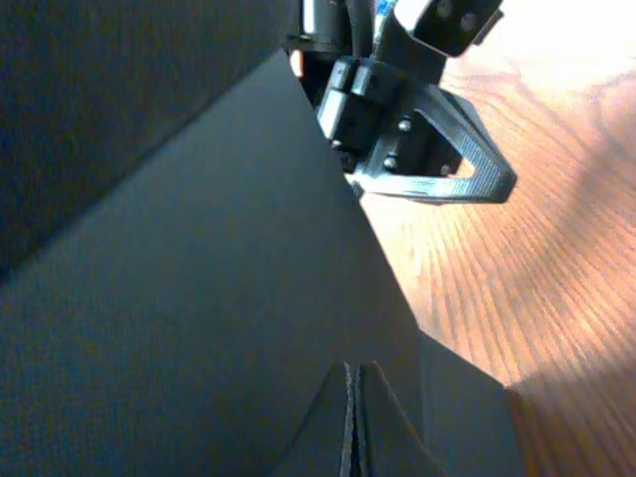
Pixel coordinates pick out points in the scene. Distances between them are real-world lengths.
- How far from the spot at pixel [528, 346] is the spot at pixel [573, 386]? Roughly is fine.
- 5 cm
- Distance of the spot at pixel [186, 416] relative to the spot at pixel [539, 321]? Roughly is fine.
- 27 cm
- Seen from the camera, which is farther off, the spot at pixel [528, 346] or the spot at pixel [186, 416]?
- The spot at pixel [528, 346]
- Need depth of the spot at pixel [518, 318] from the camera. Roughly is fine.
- 31 cm
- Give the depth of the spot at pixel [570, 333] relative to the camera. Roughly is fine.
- 26 cm
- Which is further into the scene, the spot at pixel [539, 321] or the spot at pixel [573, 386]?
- The spot at pixel [539, 321]
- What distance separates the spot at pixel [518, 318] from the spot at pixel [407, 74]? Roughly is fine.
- 19 cm
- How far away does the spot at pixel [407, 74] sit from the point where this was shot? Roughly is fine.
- 22 cm
